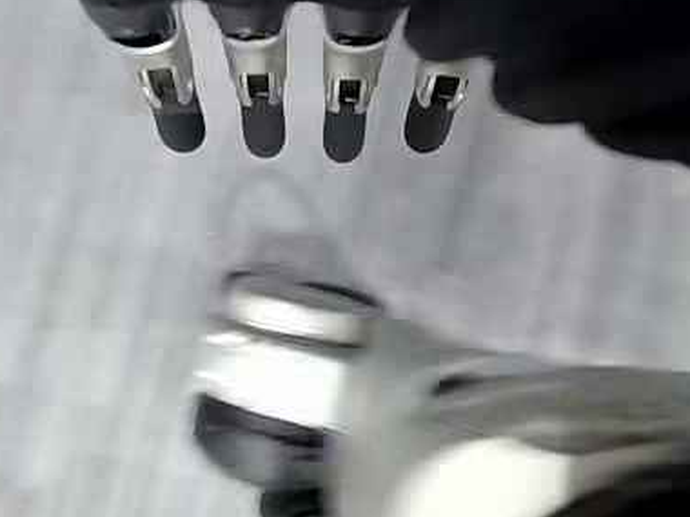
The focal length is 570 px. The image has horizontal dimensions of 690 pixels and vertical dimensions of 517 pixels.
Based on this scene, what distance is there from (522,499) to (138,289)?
0.56m

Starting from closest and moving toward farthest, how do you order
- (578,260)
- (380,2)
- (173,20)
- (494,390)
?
(380,2) < (173,20) < (494,390) < (578,260)

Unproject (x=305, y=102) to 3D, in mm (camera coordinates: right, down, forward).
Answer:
(-45, -178, 634)

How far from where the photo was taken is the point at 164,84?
0.14m

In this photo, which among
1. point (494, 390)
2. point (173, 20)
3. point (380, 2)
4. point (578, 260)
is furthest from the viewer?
point (578, 260)

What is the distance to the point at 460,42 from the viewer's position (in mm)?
81

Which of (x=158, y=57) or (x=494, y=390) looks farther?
(x=494, y=390)

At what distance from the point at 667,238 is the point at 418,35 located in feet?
2.31

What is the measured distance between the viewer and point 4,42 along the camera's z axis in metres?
0.60

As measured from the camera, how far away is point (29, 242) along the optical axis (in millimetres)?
611

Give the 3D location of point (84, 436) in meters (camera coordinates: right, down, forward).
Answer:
(-0.284, 0.194, 0.622)

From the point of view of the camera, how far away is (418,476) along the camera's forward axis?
5.93 inches

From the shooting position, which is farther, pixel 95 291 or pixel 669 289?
pixel 669 289

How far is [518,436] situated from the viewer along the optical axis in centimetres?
13.9

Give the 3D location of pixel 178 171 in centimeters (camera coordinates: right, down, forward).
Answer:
(-18.5, -9.7, 62.2)

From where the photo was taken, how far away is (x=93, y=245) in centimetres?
61.7

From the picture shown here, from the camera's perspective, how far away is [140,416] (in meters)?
0.63

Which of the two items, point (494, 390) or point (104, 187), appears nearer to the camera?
point (494, 390)

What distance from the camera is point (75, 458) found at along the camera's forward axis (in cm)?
62.2

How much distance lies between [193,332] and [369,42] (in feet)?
1.75

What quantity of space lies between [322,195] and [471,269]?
193 mm

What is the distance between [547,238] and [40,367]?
0.59m

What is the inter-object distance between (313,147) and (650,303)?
0.44 metres
